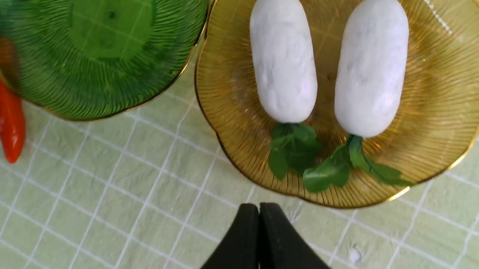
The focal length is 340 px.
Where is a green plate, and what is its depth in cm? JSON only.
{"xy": [103, 49], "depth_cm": 37.0}
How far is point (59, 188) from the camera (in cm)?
37.2
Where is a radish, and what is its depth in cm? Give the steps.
Pixel: (280, 34)
Edges: (258, 91), (317, 83)
Size in pixels = √((317 - 258)² + (91 - 83)²) = 60 px
Physical size ≈ 5.1 cm
Distance = focal length · physical size / size in pixels = 340 · 5.1 / 60 = 28.9 cm
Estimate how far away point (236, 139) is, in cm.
31.4
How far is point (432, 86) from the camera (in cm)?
30.3
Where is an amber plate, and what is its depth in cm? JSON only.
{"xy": [423, 145], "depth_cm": 29.6}
